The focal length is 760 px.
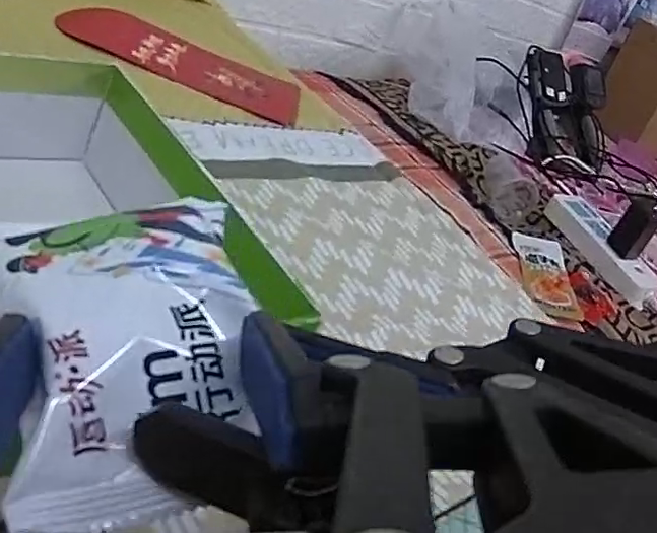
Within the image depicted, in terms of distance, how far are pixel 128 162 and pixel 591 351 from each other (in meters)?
0.29

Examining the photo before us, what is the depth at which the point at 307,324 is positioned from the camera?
0.30 meters

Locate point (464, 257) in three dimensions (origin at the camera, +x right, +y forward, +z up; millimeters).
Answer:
(104, 571, 5)

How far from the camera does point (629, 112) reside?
149.0 cm

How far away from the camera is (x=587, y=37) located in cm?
148.1

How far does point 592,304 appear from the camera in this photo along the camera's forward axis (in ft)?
2.61

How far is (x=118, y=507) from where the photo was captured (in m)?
0.14

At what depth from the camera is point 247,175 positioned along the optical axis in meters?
0.52

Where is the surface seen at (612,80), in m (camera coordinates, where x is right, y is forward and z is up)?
(0.626, 1.518, 0.370)

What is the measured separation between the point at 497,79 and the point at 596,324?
48.4 cm

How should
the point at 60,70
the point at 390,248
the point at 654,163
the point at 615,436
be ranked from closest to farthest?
the point at 615,436 < the point at 60,70 < the point at 390,248 < the point at 654,163

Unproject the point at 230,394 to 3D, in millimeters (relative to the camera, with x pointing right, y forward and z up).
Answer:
(-19, 151, -26)

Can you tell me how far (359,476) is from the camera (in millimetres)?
79

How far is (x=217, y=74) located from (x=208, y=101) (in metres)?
0.06

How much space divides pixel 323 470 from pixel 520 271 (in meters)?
0.71

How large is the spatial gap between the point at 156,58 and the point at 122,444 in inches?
21.01

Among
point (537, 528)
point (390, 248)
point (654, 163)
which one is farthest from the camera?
point (654, 163)

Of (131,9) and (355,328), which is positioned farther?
(131,9)

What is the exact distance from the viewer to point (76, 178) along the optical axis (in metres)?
0.42

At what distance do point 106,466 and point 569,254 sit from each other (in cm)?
82.8

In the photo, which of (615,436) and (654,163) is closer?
(615,436)

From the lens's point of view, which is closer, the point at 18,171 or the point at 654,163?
the point at 18,171

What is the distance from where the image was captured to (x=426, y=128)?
3.302 ft
